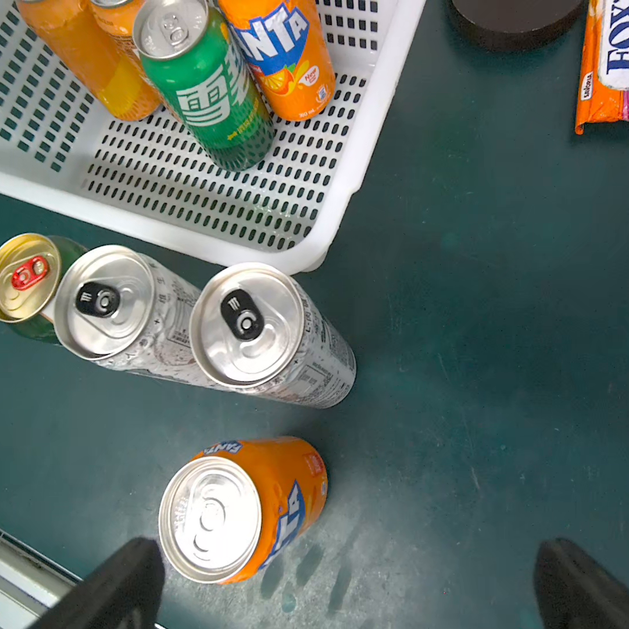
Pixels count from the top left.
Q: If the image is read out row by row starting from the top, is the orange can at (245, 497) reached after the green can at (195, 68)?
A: Yes
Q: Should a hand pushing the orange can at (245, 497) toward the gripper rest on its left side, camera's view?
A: Yes
